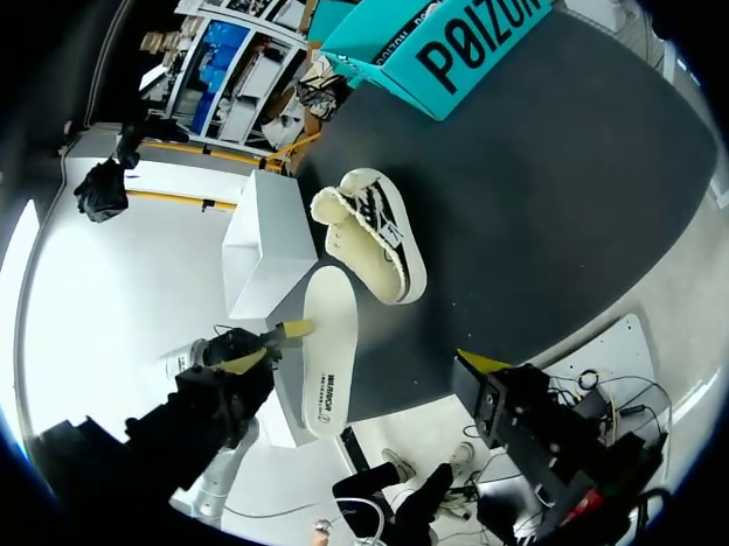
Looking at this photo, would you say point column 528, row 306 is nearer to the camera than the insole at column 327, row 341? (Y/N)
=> Y
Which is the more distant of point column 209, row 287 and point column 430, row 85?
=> point column 209, row 287
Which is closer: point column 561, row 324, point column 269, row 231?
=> point column 561, row 324
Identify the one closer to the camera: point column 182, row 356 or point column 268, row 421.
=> point column 182, row 356
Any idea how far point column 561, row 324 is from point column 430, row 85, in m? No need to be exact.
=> 0.37
